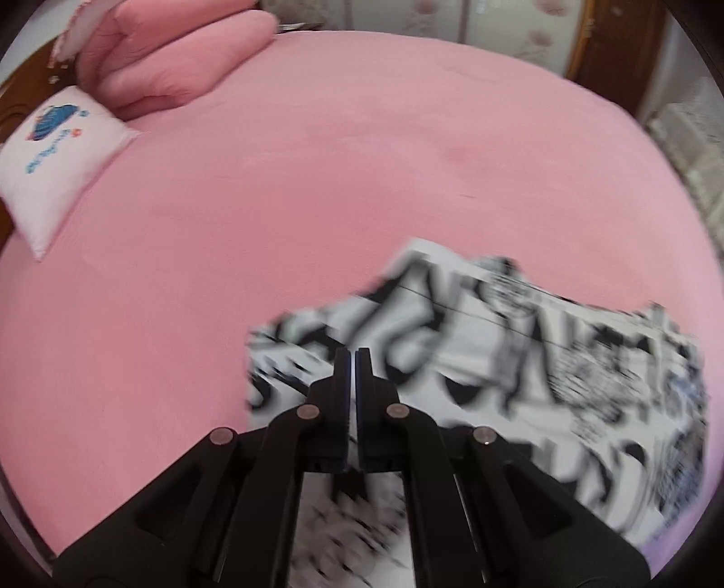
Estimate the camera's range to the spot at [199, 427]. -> Roughly 8.3 in.
